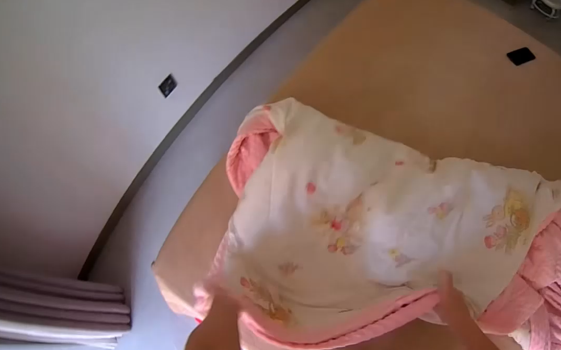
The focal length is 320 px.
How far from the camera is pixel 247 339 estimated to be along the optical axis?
32.70 inches

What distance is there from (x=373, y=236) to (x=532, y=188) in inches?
19.64

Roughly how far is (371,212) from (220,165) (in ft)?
1.631

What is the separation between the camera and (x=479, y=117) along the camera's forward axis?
0.963 m

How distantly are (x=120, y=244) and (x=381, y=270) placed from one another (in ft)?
4.502

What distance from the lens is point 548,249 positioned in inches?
26.93

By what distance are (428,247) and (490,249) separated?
0.166 metres

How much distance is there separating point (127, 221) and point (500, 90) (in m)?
1.832

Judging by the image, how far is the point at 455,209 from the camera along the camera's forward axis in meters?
0.763

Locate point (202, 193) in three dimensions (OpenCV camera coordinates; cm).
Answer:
(-25.4, 5.8, 102.2)

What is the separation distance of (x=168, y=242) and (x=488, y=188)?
3.293 feet

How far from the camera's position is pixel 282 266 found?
0.848 metres

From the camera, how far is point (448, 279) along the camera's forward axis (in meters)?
0.588

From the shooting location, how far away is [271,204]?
84.4 centimetres

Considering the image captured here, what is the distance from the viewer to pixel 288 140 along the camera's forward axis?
86.0 centimetres

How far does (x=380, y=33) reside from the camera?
1.112 metres

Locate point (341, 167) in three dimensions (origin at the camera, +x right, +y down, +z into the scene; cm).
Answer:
(16.3, -2.0, 85.0)

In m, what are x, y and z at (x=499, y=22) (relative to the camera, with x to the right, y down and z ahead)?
(1.067, -0.817, 1.233)
